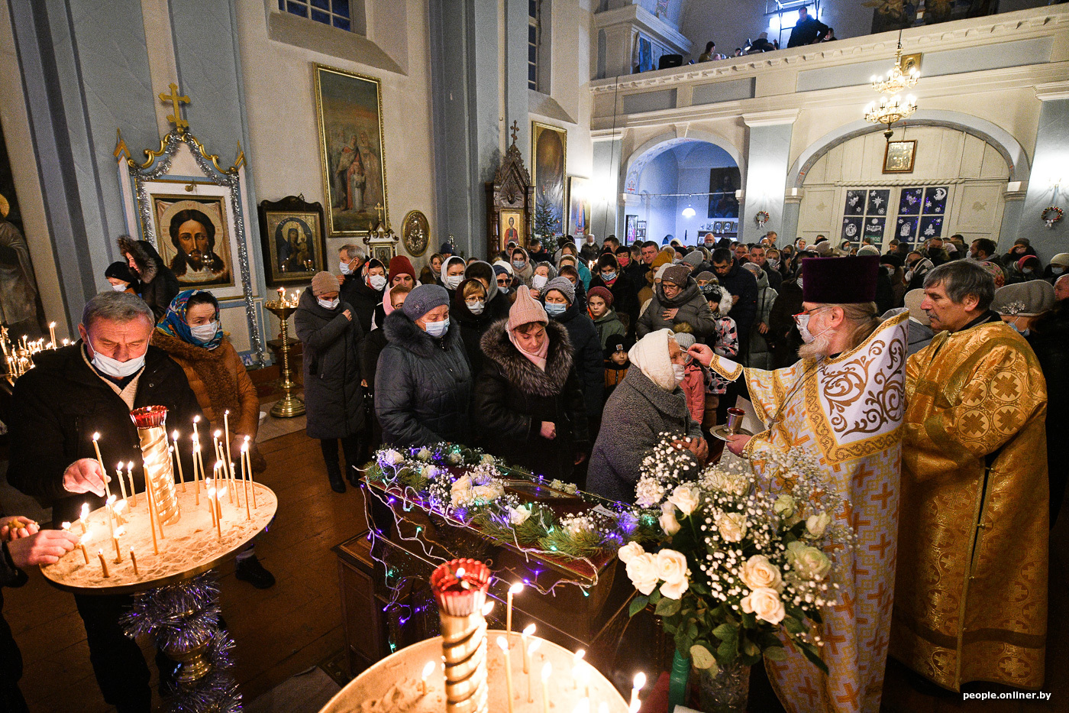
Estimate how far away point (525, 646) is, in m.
0.978
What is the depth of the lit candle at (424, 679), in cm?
93.6
